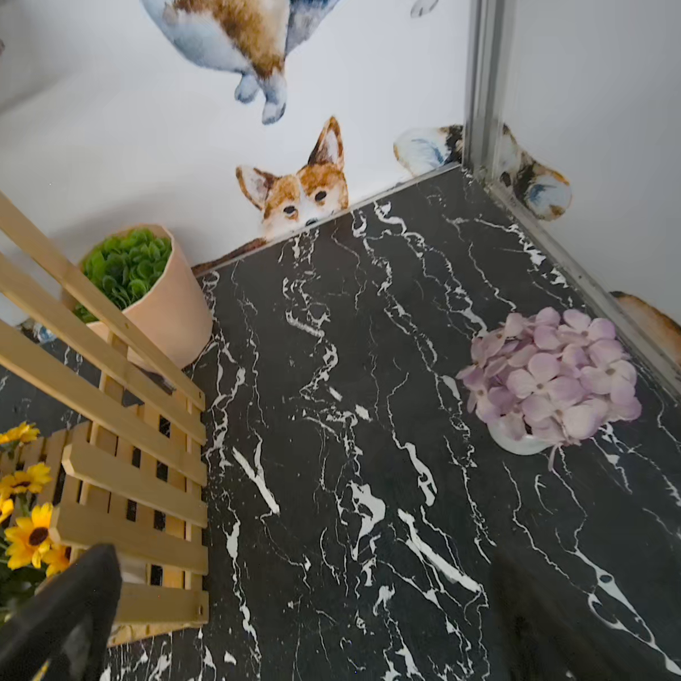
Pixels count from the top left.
How far away from the fingertips is the pink-flowered pot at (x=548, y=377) (millimetres)? -> Approx. 205 millimeters.
